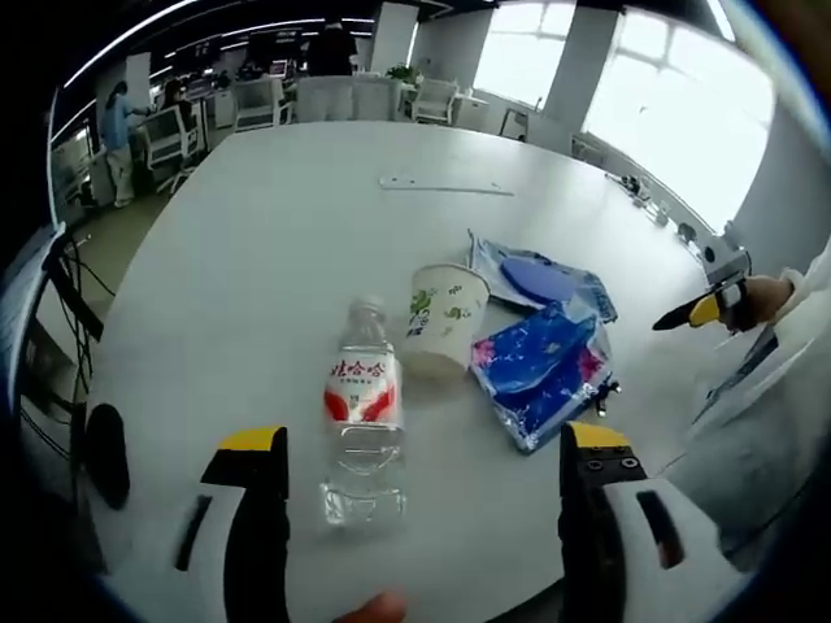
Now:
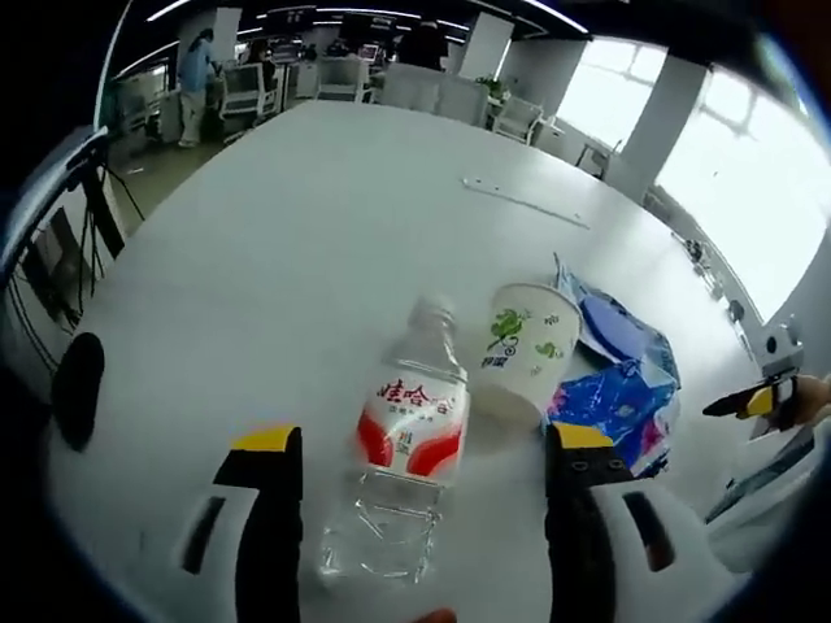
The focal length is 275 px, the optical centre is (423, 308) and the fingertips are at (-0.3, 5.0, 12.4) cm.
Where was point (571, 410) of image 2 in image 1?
[501, 356]
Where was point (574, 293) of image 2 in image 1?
[493, 259]
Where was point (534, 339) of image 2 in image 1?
[442, 308]
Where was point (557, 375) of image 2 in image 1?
[470, 331]
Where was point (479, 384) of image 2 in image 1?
[406, 352]
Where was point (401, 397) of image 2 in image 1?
[346, 372]
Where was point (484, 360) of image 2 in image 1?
[408, 332]
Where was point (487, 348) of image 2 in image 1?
[409, 323]
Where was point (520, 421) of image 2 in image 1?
[450, 374]
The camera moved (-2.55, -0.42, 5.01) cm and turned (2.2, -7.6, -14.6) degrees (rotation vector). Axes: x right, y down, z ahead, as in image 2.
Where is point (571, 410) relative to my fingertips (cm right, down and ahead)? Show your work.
In image 1: (501, 356)
Lens distortion: too large to triangulate
Estimated depth ≈ 17.5 cm
Right of the camera ≈ 11.2 cm
Down from the camera ≈ 7.7 cm
From the fingertips = (right, down, depth) - fingertips = (11.2, 7.7, 17.5) - (-0.3, 5.0, 12.4) = (11.5, 2.7, 5.1) cm
Between the fingers? no
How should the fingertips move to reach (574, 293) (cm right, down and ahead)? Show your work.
In image 1: (493, 259)
Lens distortion: too large to triangulate
Estimated depth ≈ 28.1 cm
Right of the camera ≈ 17.3 cm
Down from the camera ≈ -1.7 cm
From the fingertips = (right, down, depth) - fingertips = (17.3, -1.7, 28.1) - (-0.3, 5.0, 12.4) = (17.6, -6.7, 15.7) cm
Between the fingers? no
